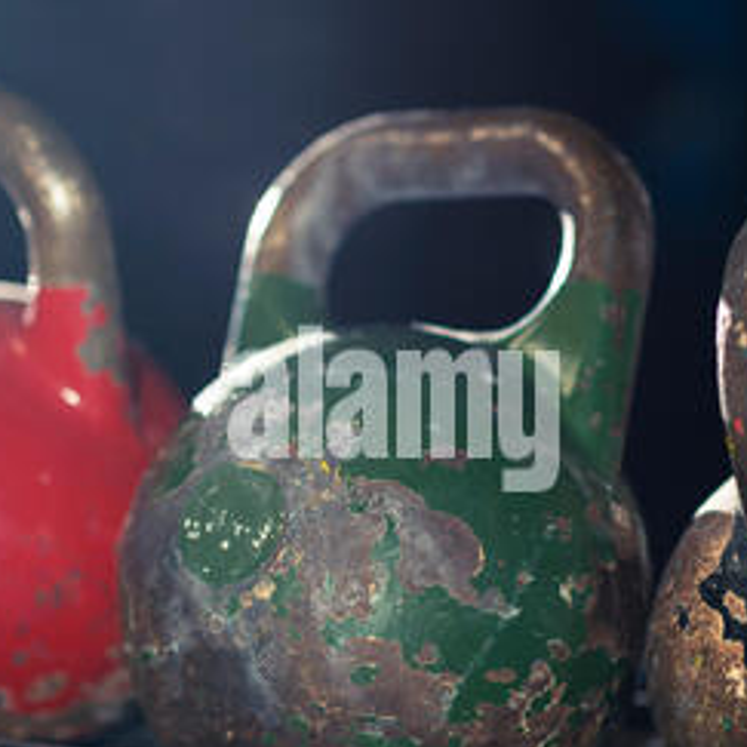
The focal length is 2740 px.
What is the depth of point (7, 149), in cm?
119.9
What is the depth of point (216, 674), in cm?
104.7
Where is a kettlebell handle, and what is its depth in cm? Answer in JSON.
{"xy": [450, 173], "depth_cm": 114.5}
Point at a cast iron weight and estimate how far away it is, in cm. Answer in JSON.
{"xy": [395, 536], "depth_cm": 102.9}
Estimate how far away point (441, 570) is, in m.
1.028
